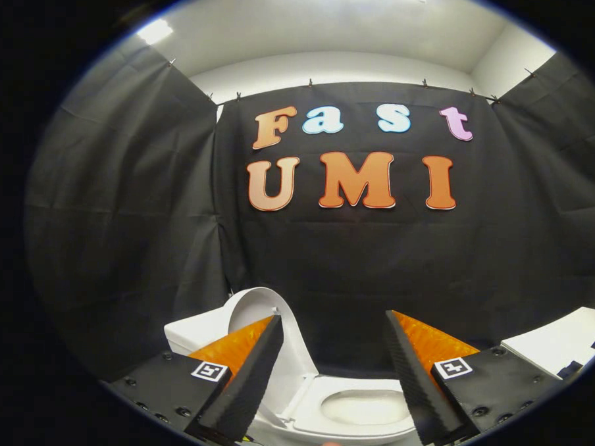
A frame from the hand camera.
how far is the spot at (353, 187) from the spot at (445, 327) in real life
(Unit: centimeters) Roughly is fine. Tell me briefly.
Close to 97 cm.
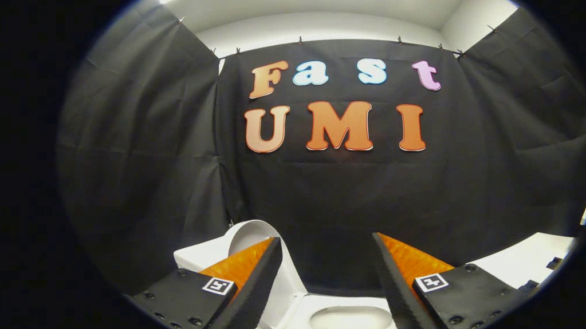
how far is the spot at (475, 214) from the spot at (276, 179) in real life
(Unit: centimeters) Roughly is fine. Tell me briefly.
Close to 132 cm.
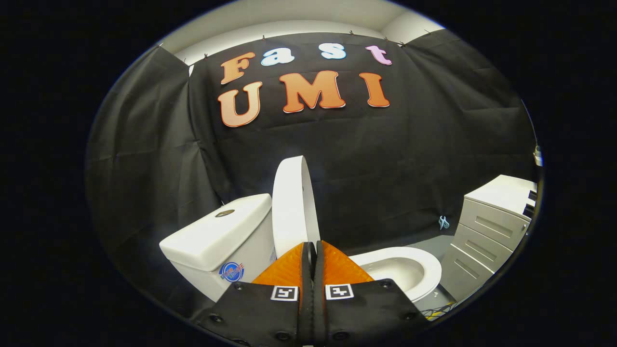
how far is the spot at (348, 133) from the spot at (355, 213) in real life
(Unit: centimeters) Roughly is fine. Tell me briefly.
Close to 57 cm.
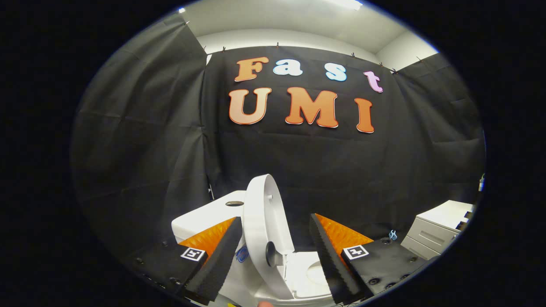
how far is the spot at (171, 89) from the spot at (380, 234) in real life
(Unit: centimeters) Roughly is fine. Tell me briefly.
Close to 224 cm.
